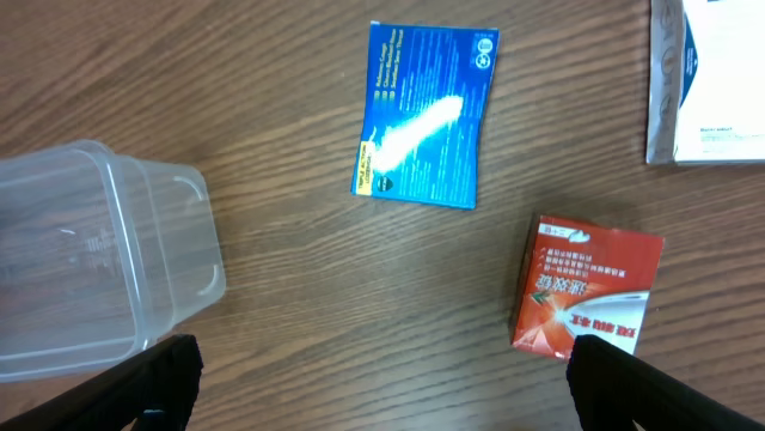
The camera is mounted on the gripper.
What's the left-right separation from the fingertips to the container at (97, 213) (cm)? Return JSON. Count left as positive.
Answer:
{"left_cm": 25.0}
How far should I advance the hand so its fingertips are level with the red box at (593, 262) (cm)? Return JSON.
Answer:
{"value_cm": 12.6}
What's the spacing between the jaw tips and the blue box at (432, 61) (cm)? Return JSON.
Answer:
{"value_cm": 19.9}
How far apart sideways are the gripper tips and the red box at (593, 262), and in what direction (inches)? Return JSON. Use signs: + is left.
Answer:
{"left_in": -5.0}
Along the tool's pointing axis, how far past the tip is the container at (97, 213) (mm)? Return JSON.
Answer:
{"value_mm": 235}
